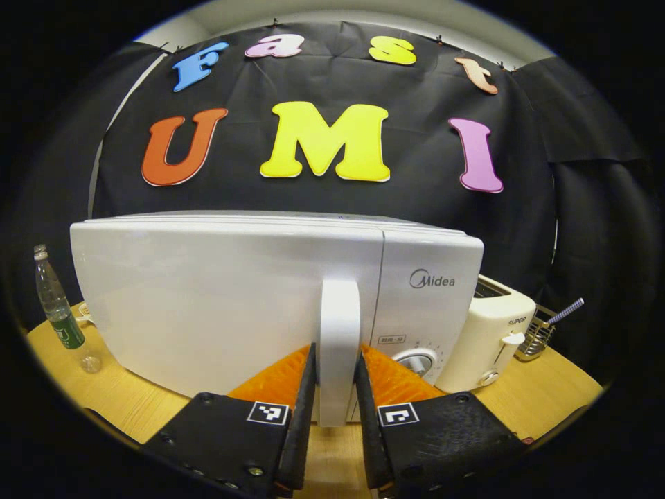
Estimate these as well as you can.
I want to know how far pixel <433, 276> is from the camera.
4.6 inches

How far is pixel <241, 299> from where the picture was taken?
4.6 inches

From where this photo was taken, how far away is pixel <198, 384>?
5.1 inches

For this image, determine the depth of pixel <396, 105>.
20.4 inches

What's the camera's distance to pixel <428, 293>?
4.7 inches

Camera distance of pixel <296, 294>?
4.6 inches

